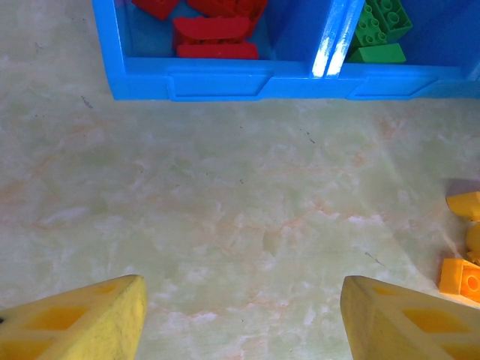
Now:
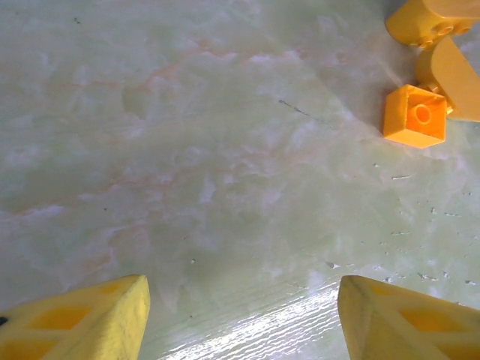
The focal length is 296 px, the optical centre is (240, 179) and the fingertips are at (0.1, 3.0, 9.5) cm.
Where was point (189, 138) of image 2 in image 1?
[302, 274]
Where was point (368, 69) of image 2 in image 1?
[431, 233]
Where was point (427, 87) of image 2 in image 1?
[476, 260]
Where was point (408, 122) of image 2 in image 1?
[461, 289]
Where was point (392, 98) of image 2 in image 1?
[449, 264]
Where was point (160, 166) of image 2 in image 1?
[281, 293]
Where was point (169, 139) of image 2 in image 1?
[289, 274]
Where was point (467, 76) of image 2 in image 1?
out of view
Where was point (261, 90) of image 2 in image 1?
[353, 243]
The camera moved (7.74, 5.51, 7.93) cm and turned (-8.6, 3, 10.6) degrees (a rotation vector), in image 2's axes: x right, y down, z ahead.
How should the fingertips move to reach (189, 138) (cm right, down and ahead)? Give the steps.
Match in image 1: (302, 274)
Lens distortion: small
With the camera's turn undone = (302, 274) rotated by (8.6, -3, -10.6) degrees = (296, 216)
Disparity in x = 296 - 189 = 107 px
Pixels from centre = 296 - 240 = 56 px
Depth = (focal length * move right - pixels from centre * move ahead) / disparity = (296 * 7.74 - 56 * 7.93) / 107 = (2291.04 - 444.08) / 107 = 1846.96 / 107 = 17.3 cm
Right of the camera = (x - centre x) * depth / focal length = (189 - 240) * 17.3 / 296 = -3.0 cm
Down from the camera = (y - centre y) * depth / focal length = (138 - 179) * 17.3 / 296 = -2.4 cm
From the fingertips = (right, down, depth) - fingertips = (-3.0, -2.4, 17.3) - (0.1, 3.0, 9.5) = (-3.1, -5.4, 7.8) cm
Is that point where the fingertips would close? no
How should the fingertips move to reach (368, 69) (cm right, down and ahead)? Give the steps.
Match in image 1: (431, 233)
Lens distortion: small
With the camera's turn undone = (431, 233) rotated by (8.6, -3, -10.6) degrees = (411, 154)
Disparity in y = 154 - 69 = 85 px
Pixels from centre = 154 - 179 = -25 px
Depth = (focal length * move down - pixels from centre * move ahead) / disparity = (296 * 5.51 - (-25) * 7.93) / 85 = (1630.96 - (-198.25)) / 85 = 1829.21 / 85 = 21.5 cm
Right of the camera: about 9.4 cm
Down from the camera: about -8.1 cm
From the fingertips = (right, down, depth) - fingertips = (9.4, -8.1, 21.5) - (0.1, 3.0, 9.5) = (9.3, -11.1, 12.0) cm
Is that point where the fingertips would close? no
